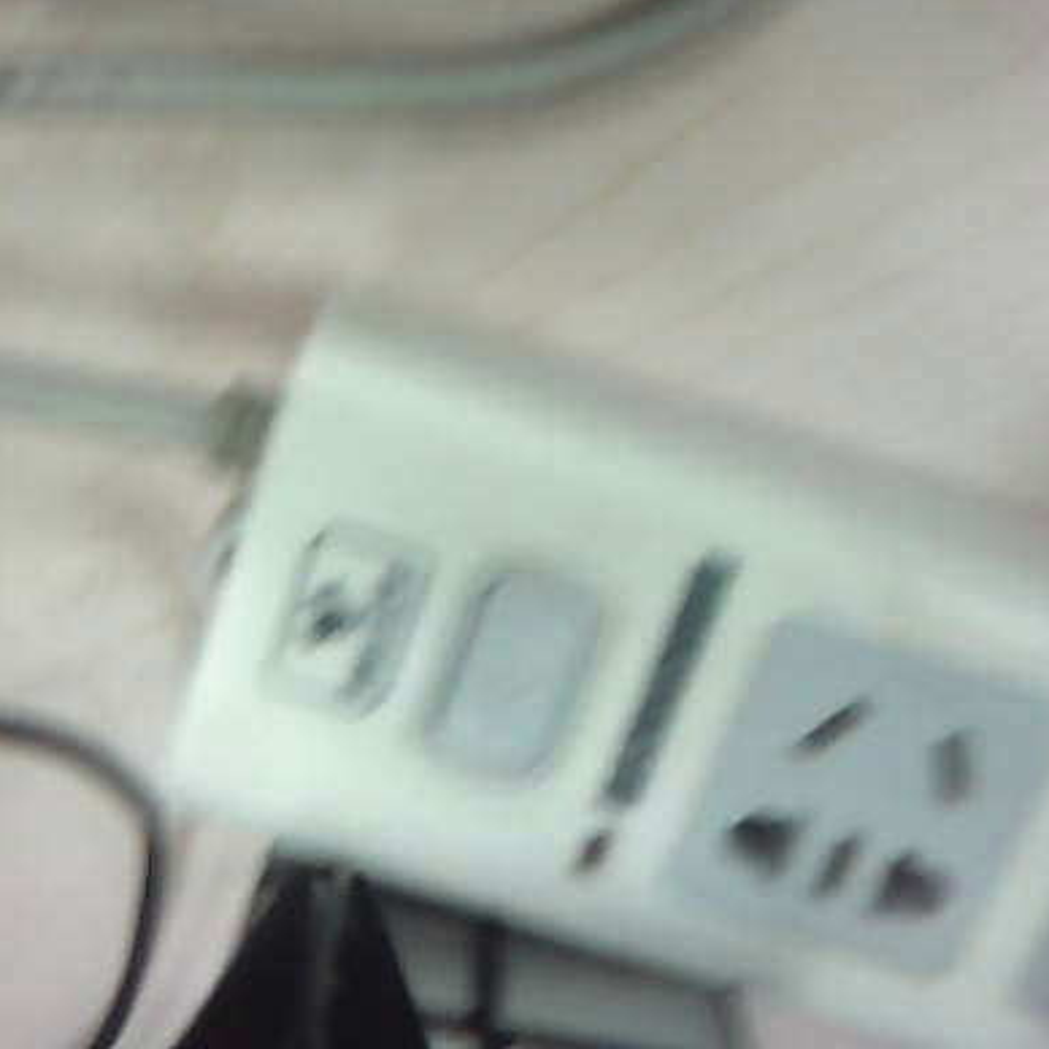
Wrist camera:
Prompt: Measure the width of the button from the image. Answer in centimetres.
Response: 1.4 cm

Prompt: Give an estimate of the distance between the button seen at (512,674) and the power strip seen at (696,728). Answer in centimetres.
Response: 2.0 cm

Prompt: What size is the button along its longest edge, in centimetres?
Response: 2.3 cm

